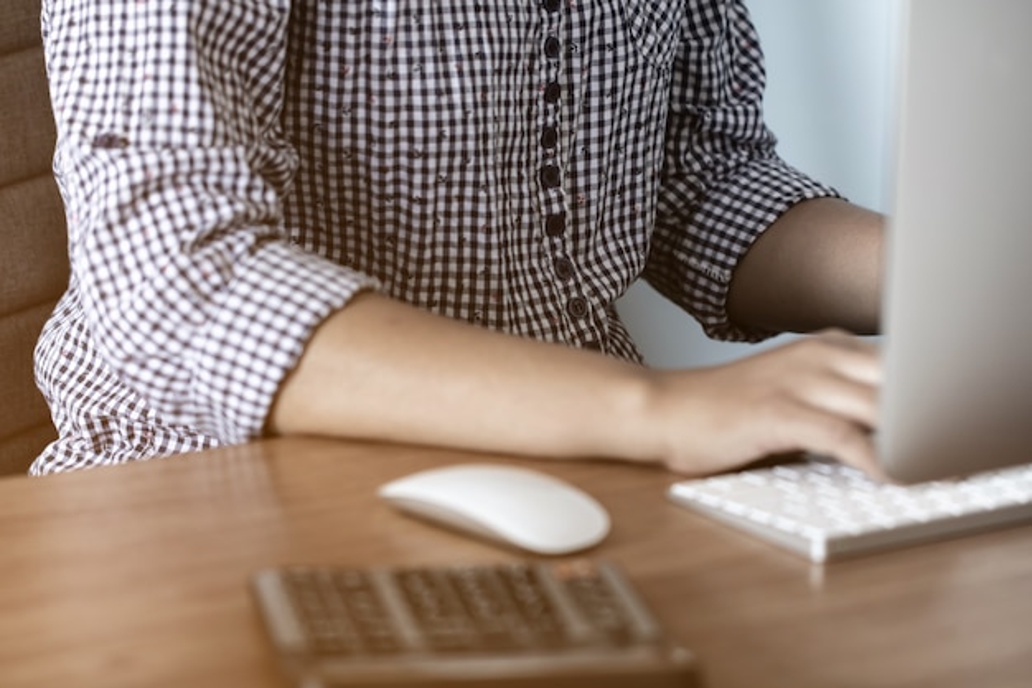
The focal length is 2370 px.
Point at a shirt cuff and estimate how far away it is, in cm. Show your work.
Pixel: (264, 334)
Edge pixels: (210, 429), (314, 254)
Apparent size = √((314 - 210)² + (429 - 254)²) = 204 px
Real size ≈ 10.5 cm
Depth = focal length · real size / apparent size = 2370 · 10.5 / 204 = 122.0 cm
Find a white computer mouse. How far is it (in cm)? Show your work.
Pixel: (503, 505)
Edge pixels: (383, 485), (609, 525)
Apparent size = √((609 - 383)² + (525 - 485)²) = 230 px
Real size ≈ 10.4 cm
Depth = focal length · real size / apparent size = 2370 · 10.4 / 230 = 107.2 cm
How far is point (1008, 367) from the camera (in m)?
1.078
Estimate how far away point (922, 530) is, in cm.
108.9
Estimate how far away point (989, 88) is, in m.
1.044
